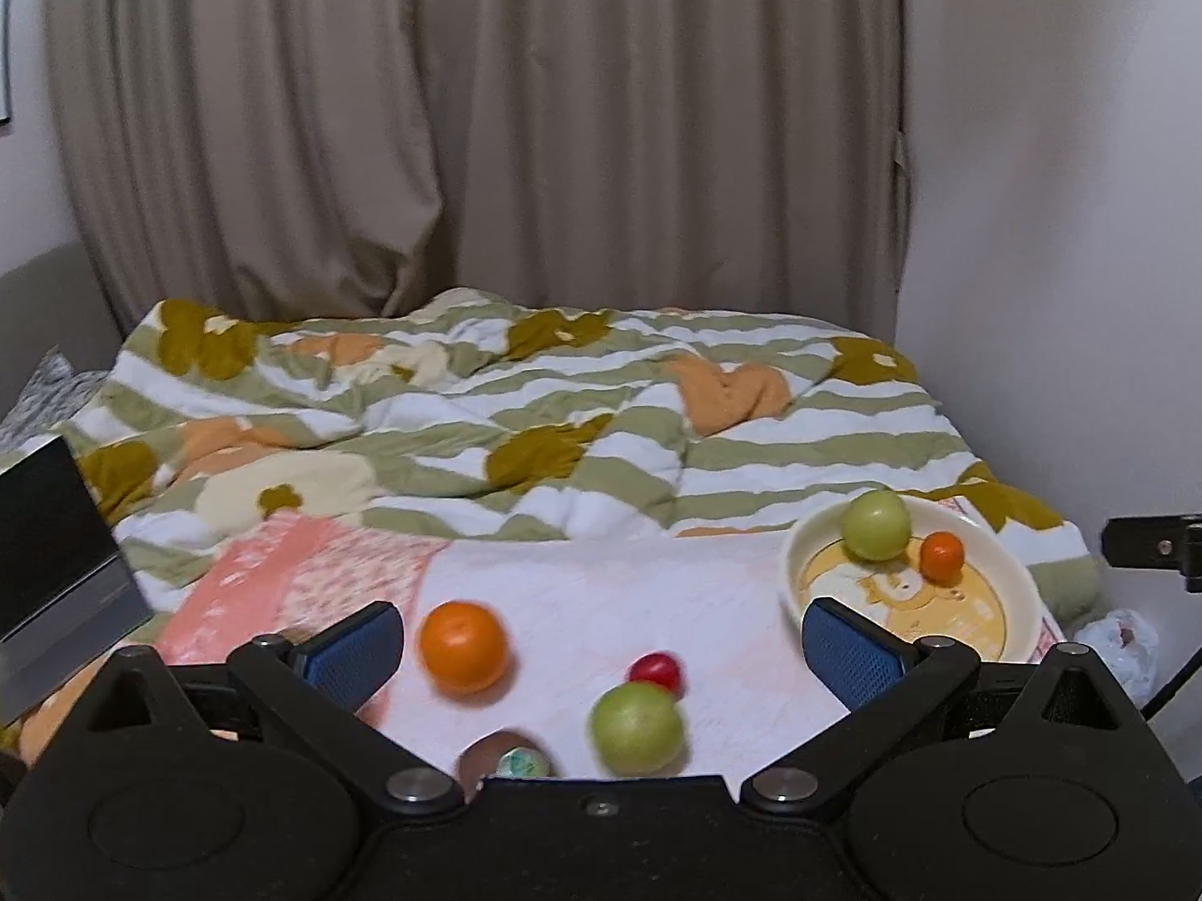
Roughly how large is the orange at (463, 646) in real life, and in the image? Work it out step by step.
Actual span ≈ 5.7 cm
Endpoints: (442, 604), (484, 688)
Span in the image = √((484 - 442)² + (688 - 604)²) = 94 px
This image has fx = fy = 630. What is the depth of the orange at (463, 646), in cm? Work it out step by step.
Distance from the camera = focal length · actual span / span in the image = 630 · 5.7 / 94 = 38.2 cm
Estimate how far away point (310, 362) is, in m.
1.069
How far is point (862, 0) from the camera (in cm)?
105.1
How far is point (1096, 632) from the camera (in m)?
0.668
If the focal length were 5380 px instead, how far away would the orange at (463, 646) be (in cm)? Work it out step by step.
Distance from the camera = focal length · actual span / span in the image = 5380 · 5.7 / 94 = 326.2 cm
